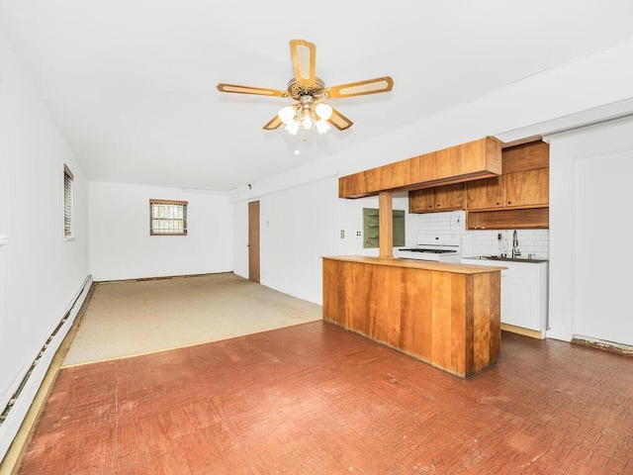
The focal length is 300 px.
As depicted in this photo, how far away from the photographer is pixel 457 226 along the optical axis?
5316mm

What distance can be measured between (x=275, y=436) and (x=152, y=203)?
797 centimetres

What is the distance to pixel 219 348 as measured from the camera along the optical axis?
3.40m

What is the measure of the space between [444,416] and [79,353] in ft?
11.8

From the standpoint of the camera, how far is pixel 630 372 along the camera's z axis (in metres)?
2.72

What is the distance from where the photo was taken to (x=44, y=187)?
309cm

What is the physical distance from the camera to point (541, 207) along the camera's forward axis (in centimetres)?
396

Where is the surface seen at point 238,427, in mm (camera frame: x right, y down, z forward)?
(-515, 1264, 2021)

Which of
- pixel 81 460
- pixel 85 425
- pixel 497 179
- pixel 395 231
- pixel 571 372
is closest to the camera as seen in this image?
pixel 81 460

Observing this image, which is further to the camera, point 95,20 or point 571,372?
point 571,372

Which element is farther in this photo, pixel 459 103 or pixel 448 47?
pixel 459 103

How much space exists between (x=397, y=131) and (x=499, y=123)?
4.24ft

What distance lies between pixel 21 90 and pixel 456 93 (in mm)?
3783

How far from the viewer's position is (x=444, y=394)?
242 centimetres

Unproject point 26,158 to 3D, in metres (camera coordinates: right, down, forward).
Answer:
(-2.42, -0.66, 2.54)

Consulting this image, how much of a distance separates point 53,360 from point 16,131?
2184 mm

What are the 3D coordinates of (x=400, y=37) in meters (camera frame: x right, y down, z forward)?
(0.59, -1.41, 2.14)

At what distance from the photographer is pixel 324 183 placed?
5.40 m

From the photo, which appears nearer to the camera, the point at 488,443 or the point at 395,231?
the point at 488,443

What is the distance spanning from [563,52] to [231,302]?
18.0ft

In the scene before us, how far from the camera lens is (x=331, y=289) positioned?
4.37 m

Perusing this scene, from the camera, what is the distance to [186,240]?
28.9 feet

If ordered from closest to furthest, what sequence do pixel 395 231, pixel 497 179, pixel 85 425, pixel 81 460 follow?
pixel 81 460 < pixel 85 425 < pixel 497 179 < pixel 395 231
